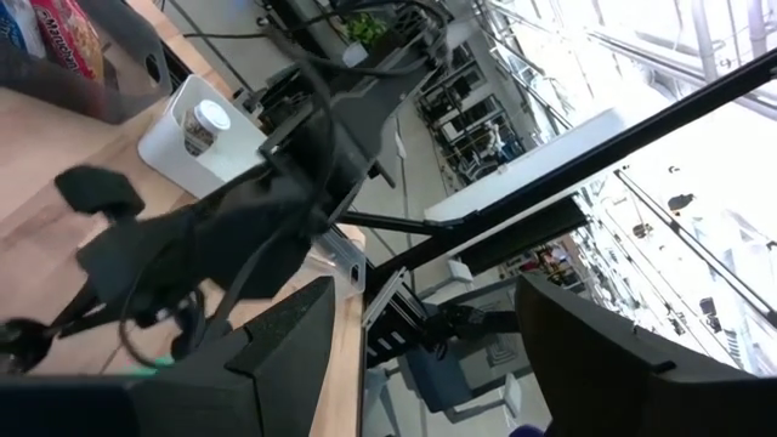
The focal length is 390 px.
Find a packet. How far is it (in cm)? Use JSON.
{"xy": [68, 32], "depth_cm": 39.7}
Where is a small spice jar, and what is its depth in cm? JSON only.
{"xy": [206, 119], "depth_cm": 48.3}
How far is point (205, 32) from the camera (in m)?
2.56
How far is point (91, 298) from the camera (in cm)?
29.8
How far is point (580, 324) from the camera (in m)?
0.07
